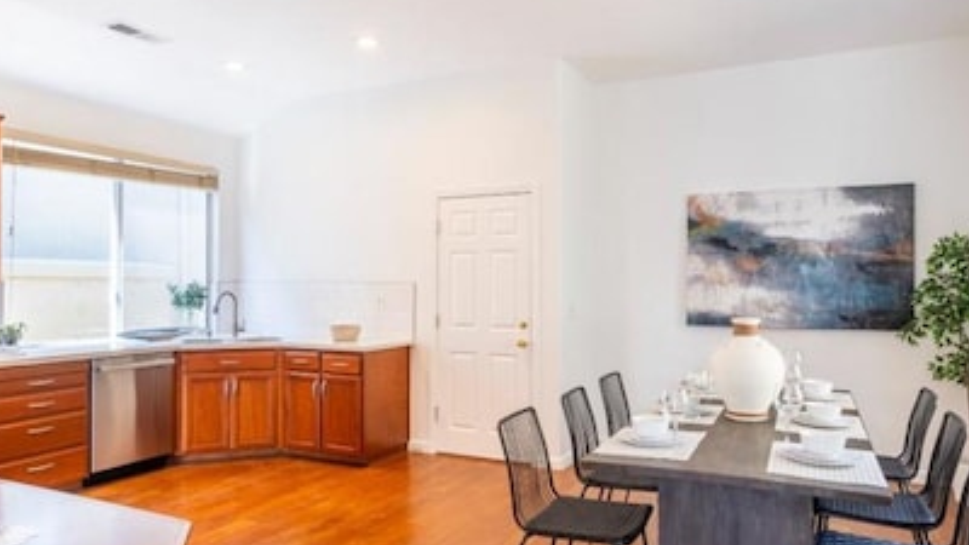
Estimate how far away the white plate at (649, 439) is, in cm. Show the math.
Edges: (615, 437), (676, 438)
Physical size ≈ 21.4 cm
Size in the image = √((676 - 615)² + (438 - 437)²) = 61 px
Focal length ≈ 690 px
Distance from the camera = focal length · physical size / size in the image = 690 · 21.4 / 61 = 242.1 cm
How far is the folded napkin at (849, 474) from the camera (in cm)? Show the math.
Edges: (766, 459), (882, 473)
Physical size ≈ 36.2 cm
Size in the image = √((882 - 766)² + (473 - 459)²) = 117 px
Distance from the camera = focal length · physical size / size in the image = 690 · 36.2 / 117 = 213.5 cm
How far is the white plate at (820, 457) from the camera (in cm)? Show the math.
Edges: (780, 454), (851, 460)
Physical size ≈ 22.5 cm
Size in the image = √((851 - 780)² + (460 - 454)²) = 71 px
Distance from the camera = focal length · physical size / size in the image = 690 · 22.5 / 71 = 218.7 cm
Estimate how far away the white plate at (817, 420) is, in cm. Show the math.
Edges: (791, 421), (850, 421)
Physical size ≈ 23.0 cm
Size in the image = 850 - 791 = 59 px
Distance from the camera = focal length · physical size / size in the image = 690 · 23.0 / 59 = 269.0 cm
